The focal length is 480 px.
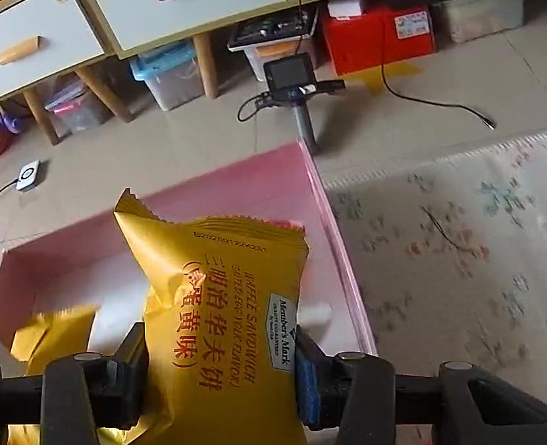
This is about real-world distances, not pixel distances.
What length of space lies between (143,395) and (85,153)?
1102 mm

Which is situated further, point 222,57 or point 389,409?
point 222,57

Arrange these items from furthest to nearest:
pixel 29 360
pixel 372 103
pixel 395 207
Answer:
1. pixel 372 103
2. pixel 395 207
3. pixel 29 360

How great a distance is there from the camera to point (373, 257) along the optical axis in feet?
0.993

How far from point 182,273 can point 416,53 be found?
3.250 ft

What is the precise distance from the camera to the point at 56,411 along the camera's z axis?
70 mm

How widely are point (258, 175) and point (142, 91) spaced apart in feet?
3.010

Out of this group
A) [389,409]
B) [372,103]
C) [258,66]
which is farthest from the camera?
[258,66]

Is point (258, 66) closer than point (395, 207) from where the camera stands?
No

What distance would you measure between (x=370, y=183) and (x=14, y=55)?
908 mm

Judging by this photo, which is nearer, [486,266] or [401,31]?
[486,266]

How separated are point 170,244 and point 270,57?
3.067ft

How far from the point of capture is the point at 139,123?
111.9cm

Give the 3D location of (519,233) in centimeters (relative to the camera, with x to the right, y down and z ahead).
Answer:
(15.6, 0.7, 28.2)

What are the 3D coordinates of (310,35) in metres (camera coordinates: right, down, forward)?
(0.079, -0.367, 0.920)

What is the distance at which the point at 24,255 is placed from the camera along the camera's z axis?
34.9 cm

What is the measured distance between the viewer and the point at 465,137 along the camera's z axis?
80.4 centimetres

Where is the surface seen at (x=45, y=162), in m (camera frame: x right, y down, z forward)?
(-0.574, -0.152, 1.135)

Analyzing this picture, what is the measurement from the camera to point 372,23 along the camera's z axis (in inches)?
36.22

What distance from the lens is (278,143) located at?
36.31 inches

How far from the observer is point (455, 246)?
11.44 inches

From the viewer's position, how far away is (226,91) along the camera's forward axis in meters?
1.092

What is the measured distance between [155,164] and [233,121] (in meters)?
0.186
